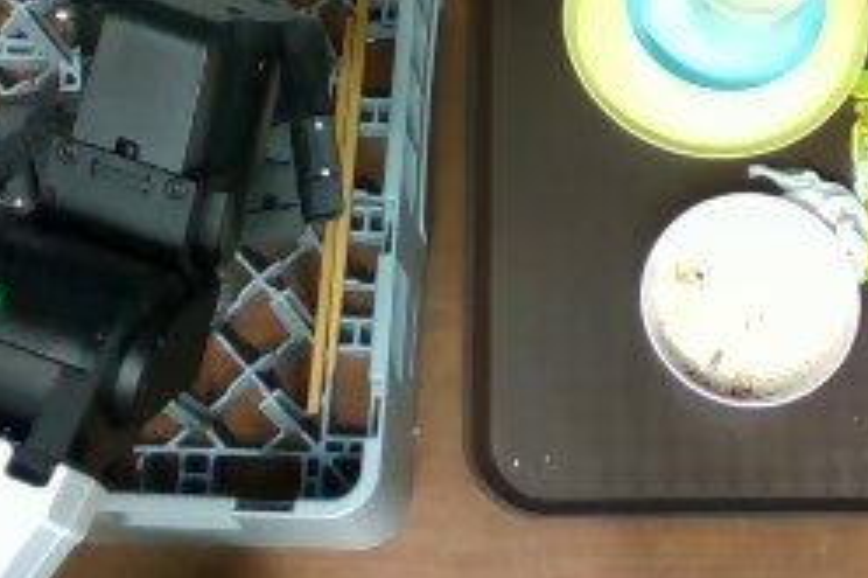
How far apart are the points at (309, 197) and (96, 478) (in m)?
0.185
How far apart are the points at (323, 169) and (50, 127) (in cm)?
10.8
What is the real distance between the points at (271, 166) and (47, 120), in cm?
8.7
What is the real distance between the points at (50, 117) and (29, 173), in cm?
4.0
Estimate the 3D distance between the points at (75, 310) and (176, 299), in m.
0.039
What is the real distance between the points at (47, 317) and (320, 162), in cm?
20.8
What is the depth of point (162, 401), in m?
0.491
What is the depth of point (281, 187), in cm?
63.5
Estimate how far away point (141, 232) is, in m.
0.503
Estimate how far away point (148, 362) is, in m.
0.468
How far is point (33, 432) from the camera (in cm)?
44.4
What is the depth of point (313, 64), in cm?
64.8
